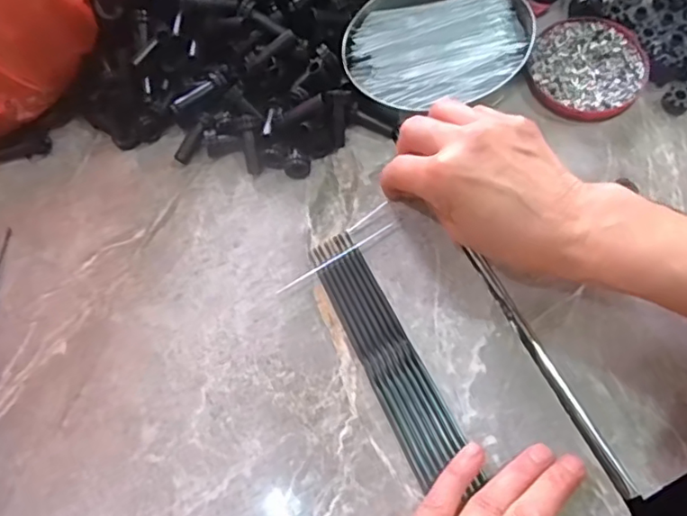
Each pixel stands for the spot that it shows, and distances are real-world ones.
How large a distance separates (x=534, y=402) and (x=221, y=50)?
311 mm

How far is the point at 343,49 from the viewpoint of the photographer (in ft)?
1.339

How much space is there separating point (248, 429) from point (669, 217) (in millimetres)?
260

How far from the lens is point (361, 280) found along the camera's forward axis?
368 mm

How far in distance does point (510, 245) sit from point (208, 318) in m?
0.191

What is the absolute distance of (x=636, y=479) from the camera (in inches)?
12.36

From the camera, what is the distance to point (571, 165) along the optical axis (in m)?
0.392

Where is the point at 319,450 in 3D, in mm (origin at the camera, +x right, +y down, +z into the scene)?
(-13, 110, 337)

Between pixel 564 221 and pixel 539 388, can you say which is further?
pixel 539 388

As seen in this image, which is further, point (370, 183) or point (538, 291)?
point (370, 183)

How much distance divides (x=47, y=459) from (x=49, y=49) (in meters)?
0.255

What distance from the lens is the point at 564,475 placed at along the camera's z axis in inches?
11.97

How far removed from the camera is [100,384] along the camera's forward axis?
1.190 ft

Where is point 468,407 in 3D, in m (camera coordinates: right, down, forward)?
(0.075, 0.087, 0.337)

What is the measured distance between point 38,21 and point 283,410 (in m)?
0.286

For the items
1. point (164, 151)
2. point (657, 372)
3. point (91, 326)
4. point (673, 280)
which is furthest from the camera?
point (164, 151)

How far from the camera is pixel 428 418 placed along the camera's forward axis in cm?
33.7

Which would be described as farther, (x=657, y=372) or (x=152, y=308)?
(x=152, y=308)

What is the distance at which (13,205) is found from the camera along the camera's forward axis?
16.25 inches

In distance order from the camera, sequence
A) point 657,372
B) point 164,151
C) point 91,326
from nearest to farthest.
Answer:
point 657,372 → point 91,326 → point 164,151

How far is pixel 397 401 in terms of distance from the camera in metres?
0.342

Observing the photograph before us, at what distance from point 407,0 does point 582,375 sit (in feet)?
0.948

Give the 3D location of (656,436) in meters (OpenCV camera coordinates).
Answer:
(0.179, 0.101, 0.320)
